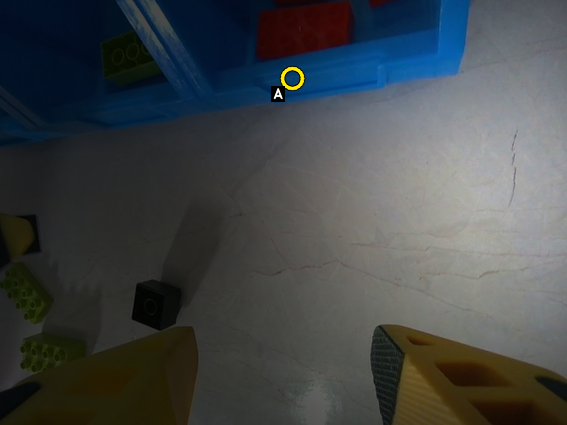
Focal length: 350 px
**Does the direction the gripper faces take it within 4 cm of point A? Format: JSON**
{"value": false}

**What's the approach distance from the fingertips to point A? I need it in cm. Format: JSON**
{"value_cm": 15.0}

